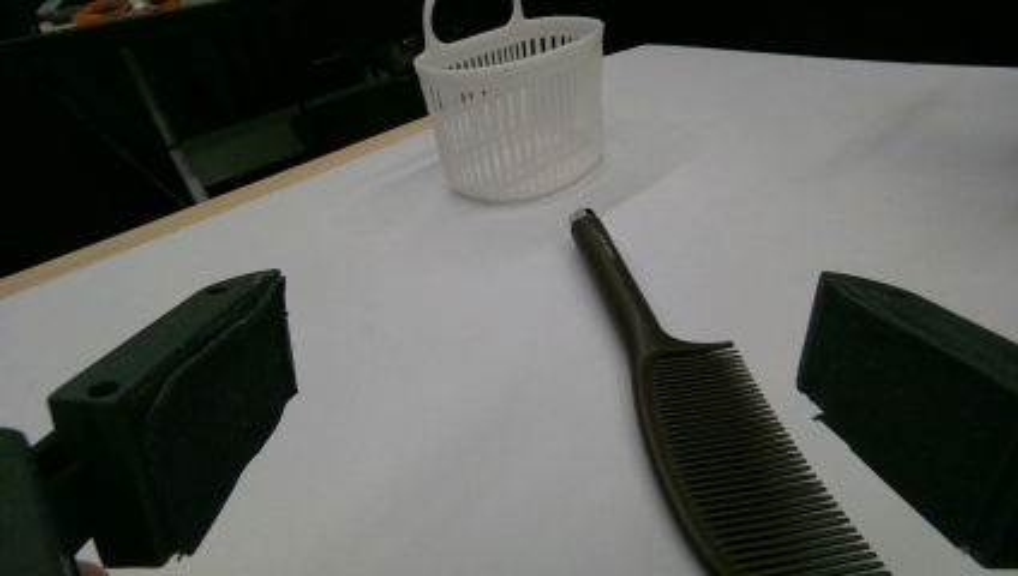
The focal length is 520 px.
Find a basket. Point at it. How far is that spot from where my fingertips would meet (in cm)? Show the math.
Where the fingertips would meet: pixel (555, 297), depth ~ 11.2 cm
Basket: pixel (515, 109), depth ~ 31.8 cm
Forward = object depth - fingertip depth = 31.8 - 11.2 = 20.6 cm
Right of the fingertips ~ -0.6 cm
Down from the fingertips ~ -11.2 cm
Distance = sqrt(forward**2 + right**2 + down**2) = sqrt(20.6**2 + (-0.6)**2 + (-11.2)**2) = 23.5 cm
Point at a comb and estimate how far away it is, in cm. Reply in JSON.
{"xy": [709, 421], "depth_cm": 19.3}
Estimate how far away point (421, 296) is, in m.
0.287
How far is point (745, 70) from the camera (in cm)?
54.5
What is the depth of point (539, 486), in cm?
18.5
